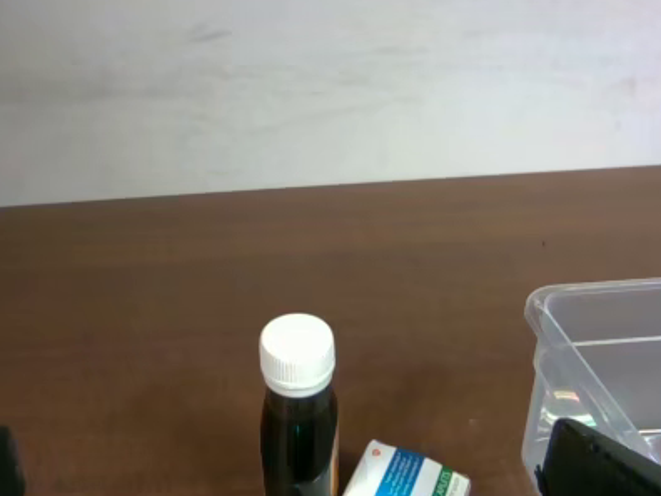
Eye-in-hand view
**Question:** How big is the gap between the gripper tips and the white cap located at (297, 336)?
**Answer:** 12.0 cm

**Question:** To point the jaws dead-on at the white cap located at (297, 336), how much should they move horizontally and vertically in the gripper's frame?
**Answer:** 0.5 cm to the right / 4.9 cm down

